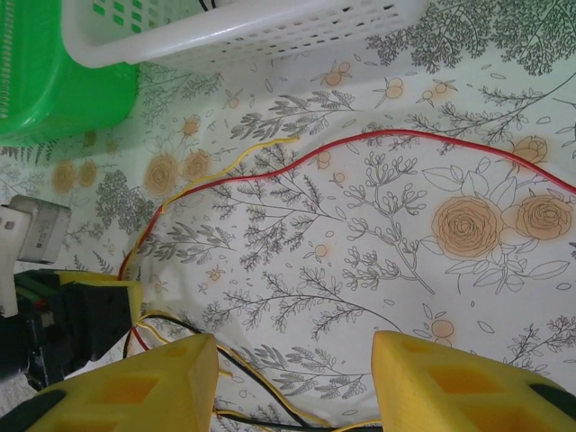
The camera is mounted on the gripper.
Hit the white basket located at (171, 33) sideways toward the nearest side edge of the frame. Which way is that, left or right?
Left.
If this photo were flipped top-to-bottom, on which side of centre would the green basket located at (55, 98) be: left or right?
Left.
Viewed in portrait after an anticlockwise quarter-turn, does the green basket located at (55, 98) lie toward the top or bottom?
Bottom.
